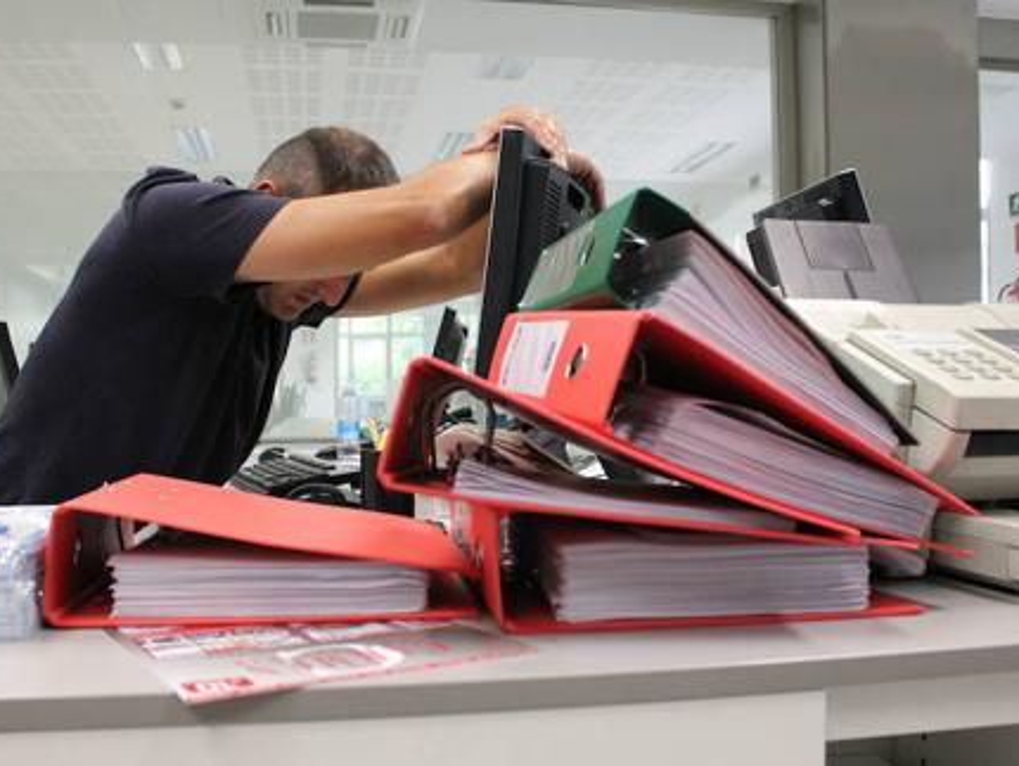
In camera coordinates, the computer monitor at [522, 228] has a depth of 122.6 centimetres.
The depth of the man at [231, 307] is 182.0 centimetres.
From the lens, the spot at pixel [994, 534] is about 102.7 centimetres away.
The camera's distance to the spot at pixel [721, 461] comes out to 89.6 centimetres.
